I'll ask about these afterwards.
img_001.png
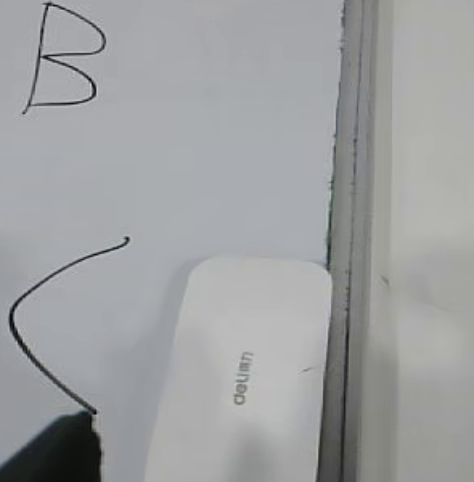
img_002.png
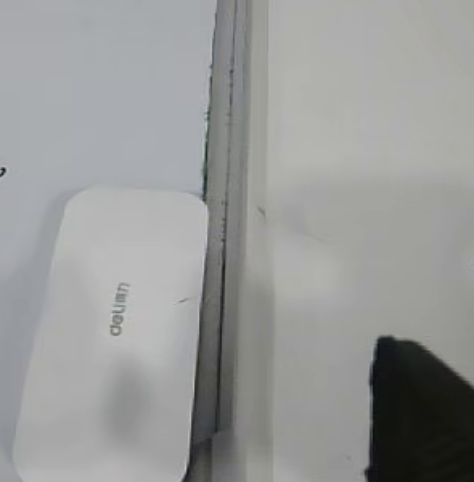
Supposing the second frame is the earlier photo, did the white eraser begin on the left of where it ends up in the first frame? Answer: Yes
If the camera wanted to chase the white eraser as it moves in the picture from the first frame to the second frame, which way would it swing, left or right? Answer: Left
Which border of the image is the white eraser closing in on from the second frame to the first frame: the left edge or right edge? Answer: Right edge
